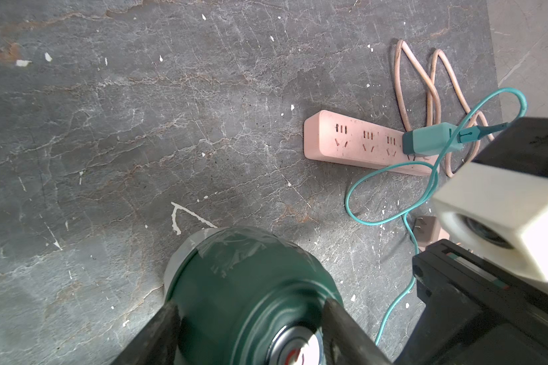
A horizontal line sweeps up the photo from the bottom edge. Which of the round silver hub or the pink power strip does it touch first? the round silver hub
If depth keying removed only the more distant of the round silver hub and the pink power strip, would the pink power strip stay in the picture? no
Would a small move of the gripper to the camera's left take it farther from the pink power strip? yes
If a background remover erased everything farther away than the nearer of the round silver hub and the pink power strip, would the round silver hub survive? yes
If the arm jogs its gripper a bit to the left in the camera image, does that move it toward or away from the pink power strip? away from
